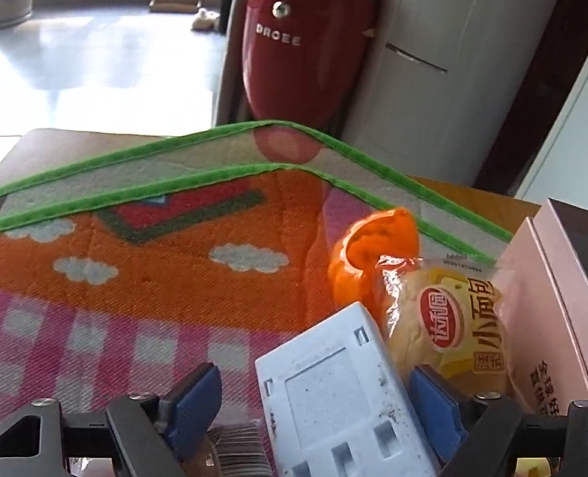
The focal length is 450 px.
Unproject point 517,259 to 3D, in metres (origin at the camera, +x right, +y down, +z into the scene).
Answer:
(0.116, 0.010, 0.214)

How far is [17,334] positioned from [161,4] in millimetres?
2585

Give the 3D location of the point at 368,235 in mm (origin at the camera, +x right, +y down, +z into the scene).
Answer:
(35, -2, 210)

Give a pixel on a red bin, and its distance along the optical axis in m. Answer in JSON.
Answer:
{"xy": [306, 45], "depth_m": 0.814}

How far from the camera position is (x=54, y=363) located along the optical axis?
0.533 ft

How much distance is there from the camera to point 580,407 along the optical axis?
0.277ft

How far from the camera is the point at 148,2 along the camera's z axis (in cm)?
230.2

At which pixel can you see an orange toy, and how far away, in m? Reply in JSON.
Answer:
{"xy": [378, 249], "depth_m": 0.203}

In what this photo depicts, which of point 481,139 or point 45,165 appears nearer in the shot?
point 45,165

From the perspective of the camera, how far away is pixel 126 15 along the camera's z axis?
212.2cm

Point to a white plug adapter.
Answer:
(342, 405)

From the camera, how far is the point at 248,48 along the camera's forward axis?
86.7 cm

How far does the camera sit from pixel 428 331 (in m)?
0.165

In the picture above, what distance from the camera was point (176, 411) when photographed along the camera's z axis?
0.324ft

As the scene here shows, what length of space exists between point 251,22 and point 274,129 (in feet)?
2.041

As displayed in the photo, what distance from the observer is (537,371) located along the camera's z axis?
17.6cm

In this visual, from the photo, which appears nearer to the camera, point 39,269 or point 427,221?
point 39,269

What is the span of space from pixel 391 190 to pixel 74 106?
143.1cm

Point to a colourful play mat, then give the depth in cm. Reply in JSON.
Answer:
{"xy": [71, 303], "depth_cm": 18.6}

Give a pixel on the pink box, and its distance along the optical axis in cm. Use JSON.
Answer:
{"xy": [582, 303], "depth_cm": 15.7}

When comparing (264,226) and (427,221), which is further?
(427,221)

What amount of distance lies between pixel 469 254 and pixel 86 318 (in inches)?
8.59

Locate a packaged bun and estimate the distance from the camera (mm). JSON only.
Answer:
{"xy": [462, 327], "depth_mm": 166}
